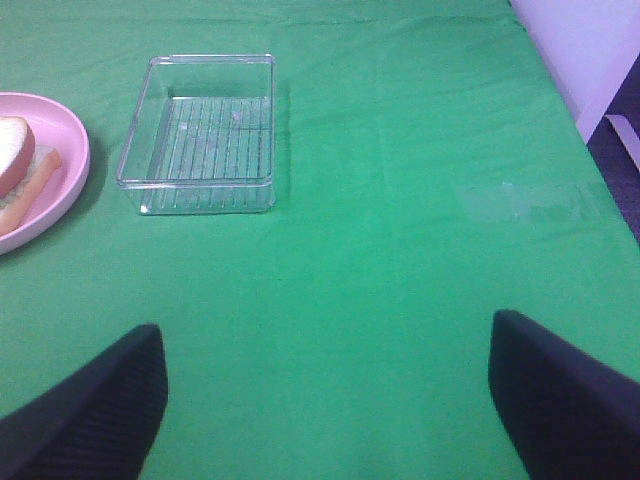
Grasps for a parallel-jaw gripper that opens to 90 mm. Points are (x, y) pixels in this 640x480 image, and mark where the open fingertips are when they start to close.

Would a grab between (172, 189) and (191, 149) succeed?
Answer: No

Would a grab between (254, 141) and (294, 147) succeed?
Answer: Yes

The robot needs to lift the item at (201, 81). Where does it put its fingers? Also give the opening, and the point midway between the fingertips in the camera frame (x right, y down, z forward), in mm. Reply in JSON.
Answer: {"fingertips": [[129, 112], [166, 133]], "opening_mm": 54, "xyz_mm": [-175, -101, 511]}

